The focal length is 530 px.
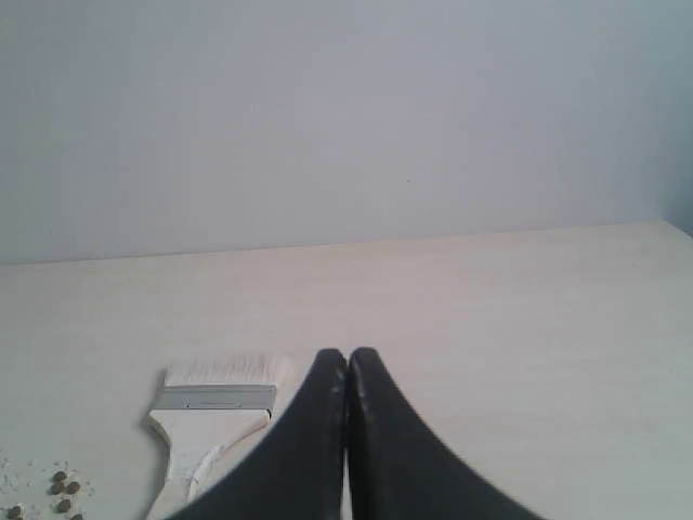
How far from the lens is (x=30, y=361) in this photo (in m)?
0.494

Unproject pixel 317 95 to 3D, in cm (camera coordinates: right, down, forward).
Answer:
(-3.0, -15.9, 59.1)

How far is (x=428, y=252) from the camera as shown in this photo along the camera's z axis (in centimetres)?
64.6

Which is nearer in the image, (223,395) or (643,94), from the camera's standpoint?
(223,395)

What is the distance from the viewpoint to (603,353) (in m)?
0.457

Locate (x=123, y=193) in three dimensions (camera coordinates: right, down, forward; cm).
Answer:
(-26.5, -5.6, 64.3)

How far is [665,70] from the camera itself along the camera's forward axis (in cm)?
58.9

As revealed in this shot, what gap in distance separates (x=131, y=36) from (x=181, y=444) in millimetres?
408

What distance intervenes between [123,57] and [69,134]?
11.4 cm

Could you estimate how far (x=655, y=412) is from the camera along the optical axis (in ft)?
1.294

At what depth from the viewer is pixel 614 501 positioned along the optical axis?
330 millimetres

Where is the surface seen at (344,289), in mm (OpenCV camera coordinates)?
(0, 54, 577)

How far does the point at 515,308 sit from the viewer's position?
0.526m

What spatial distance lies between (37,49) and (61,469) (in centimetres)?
42.2

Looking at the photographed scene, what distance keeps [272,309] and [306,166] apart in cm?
18.1

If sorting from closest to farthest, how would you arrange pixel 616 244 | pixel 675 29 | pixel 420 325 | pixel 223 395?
pixel 223 395 < pixel 420 325 < pixel 675 29 < pixel 616 244

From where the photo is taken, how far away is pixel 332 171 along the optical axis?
0.636 metres

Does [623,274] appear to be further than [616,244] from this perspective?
No

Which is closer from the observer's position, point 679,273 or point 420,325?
point 420,325

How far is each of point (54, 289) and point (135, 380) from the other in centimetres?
22.7

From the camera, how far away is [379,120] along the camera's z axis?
0.607 metres

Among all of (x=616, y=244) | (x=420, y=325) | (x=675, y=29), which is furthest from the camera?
(x=616, y=244)

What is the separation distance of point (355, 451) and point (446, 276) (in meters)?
0.507
